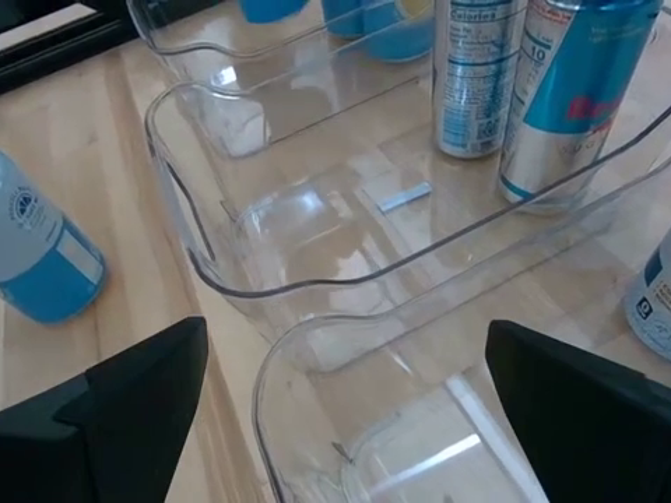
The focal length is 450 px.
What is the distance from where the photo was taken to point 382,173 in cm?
34.0

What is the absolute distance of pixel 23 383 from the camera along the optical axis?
0.280 metres

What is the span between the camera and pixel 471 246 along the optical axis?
0.290 meters

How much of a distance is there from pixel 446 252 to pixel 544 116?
0.095 meters

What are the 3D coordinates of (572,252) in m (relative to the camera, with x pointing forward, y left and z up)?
(0.277, -0.140, 0.000)

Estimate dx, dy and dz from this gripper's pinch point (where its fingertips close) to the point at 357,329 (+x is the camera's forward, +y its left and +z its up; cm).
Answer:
(15.9, -0.8, -2.7)

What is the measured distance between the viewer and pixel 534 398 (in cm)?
9.0

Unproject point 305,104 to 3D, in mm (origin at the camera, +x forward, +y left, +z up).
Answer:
(409, 28, 134)

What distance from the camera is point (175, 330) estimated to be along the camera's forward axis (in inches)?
3.66

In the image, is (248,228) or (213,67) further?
(213,67)

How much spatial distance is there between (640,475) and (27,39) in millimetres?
714

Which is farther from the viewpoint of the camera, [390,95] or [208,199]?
[390,95]

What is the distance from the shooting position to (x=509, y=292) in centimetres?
26.8

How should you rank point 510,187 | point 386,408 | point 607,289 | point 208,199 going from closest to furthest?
point 386,408 < point 607,289 < point 510,187 < point 208,199

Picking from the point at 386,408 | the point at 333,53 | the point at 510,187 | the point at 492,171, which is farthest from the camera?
the point at 333,53

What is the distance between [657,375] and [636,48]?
15.4cm

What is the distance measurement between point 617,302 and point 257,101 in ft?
1.086

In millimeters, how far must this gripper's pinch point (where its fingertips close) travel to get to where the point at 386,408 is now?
145

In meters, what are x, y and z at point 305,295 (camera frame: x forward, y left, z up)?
(0.287, 0.020, -0.028)

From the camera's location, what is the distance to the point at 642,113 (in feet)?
1.103

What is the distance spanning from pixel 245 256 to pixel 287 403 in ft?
0.361

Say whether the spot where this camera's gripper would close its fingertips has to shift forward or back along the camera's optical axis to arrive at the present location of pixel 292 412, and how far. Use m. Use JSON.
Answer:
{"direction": "forward", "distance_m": 0.135}

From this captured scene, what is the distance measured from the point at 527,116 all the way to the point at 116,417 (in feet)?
0.800

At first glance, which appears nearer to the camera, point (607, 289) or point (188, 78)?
point (607, 289)

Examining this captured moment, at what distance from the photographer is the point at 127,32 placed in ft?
1.794

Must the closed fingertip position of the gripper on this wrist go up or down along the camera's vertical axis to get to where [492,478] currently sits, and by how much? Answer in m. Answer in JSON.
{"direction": "down", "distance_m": 0.086}

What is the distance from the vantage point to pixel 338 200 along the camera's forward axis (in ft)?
1.088
